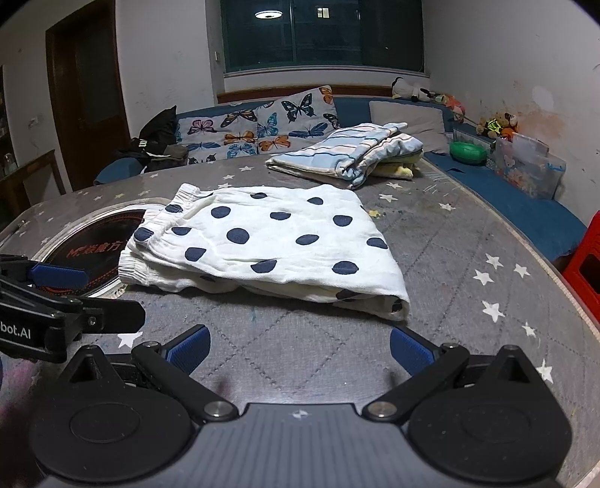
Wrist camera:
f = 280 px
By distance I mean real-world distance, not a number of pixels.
Question: Please determine how far apart the spot at pixel 290,73 and the spot at pixel 187,201 are.
Answer: They're about 8.1 ft apart.

Question: Please determine how far apart the spot at pixel 83,127 and the spot at pixel 476,80 are.
Answer: They're about 11.4 ft apart.

Question: Please determine how far apart the spot at pixel 522,289 and the spot at pixel 380,74 are.
Answer: They're about 8.9 ft apart.

